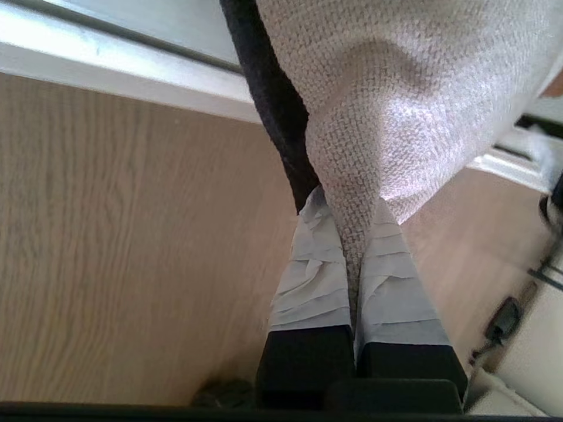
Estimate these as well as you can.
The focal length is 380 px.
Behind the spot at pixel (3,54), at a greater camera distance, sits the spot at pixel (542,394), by 86.0 inches.
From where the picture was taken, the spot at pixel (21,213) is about 11.0 inches away.
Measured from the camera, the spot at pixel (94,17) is 8.2 inches away.
